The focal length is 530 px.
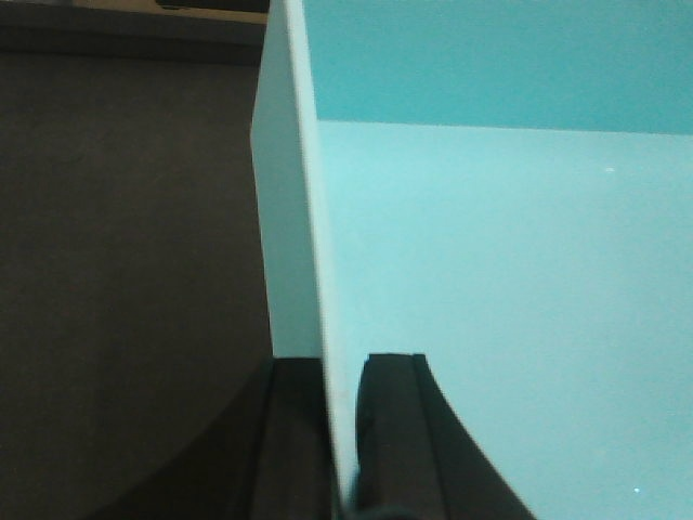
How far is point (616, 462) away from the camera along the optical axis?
0.714 ft

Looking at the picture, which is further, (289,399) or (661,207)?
(661,207)

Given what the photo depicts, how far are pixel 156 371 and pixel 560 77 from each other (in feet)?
1.433

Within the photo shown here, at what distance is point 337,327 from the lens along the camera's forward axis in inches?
4.02

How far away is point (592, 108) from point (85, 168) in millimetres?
573

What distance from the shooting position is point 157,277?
0.569 meters

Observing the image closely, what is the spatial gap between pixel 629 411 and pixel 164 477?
8.71 inches

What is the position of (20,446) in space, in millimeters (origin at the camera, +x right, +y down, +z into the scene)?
(-273, 183, 470)

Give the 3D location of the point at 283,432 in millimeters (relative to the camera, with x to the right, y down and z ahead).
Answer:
(-8, 31, 84)

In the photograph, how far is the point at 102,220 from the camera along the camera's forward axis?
60.0cm

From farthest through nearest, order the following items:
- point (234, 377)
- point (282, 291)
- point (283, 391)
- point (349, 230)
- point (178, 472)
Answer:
point (234, 377)
point (349, 230)
point (282, 291)
point (283, 391)
point (178, 472)

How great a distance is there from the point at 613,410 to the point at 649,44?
16.2 centimetres

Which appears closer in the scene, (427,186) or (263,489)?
(263,489)

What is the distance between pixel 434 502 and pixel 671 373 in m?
0.228

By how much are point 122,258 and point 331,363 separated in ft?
1.734

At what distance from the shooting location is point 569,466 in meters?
0.205

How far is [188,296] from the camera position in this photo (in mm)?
573

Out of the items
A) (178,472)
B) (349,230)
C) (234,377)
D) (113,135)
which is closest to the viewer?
(178,472)

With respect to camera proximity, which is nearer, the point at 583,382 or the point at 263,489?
the point at 263,489

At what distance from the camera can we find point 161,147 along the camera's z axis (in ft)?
2.257

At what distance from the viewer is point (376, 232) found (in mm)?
213

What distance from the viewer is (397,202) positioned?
219 millimetres

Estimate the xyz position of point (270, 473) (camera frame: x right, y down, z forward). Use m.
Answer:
(-0.009, 0.033, 0.076)
